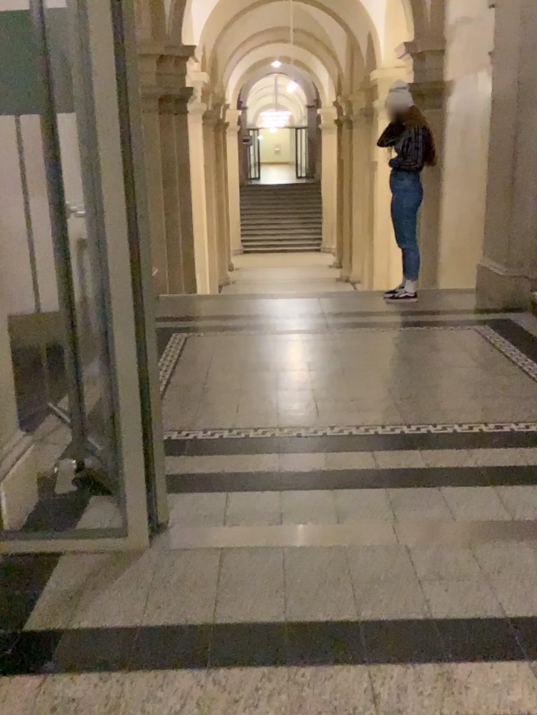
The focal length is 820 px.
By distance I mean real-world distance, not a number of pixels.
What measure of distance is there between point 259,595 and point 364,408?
1804 mm

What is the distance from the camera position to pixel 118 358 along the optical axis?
2.60m

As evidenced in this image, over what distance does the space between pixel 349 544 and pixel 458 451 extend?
984 millimetres

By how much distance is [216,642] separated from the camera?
215 centimetres

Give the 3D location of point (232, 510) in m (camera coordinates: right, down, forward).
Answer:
(-0.13, 0.55, 2.95)

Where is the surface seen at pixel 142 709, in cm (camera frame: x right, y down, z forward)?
(-29, 81, 190)

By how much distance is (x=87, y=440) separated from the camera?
3.49 meters

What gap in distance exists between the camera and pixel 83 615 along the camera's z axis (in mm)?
2298

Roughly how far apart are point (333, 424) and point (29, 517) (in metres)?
1.51

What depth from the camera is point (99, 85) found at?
2.35 meters

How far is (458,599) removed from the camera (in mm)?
2333

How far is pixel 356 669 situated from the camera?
202 centimetres

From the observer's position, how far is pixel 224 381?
4.54 m

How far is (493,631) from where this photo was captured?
217cm

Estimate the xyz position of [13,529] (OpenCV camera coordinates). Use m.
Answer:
(-0.86, 0.58, 2.79)
